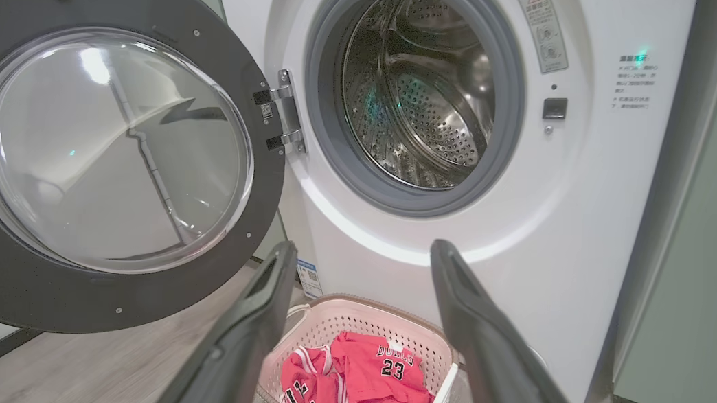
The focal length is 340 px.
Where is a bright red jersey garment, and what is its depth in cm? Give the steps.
Location: (390, 398)
Opposite edges: (347, 395), (422, 374)
Apparent size = sqrt((422 - 347)**2 + (395 - 374)**2) = 78 px
Physical size ~ 12.4 cm
Distance = focal length * physical size / apparent size = 340 * 12.4 / 78 = 54.1 cm
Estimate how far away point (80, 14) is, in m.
0.348
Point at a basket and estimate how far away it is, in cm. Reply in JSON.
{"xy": [338, 312], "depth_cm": 66.5}
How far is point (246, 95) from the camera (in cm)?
52.5
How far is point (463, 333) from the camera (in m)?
0.079
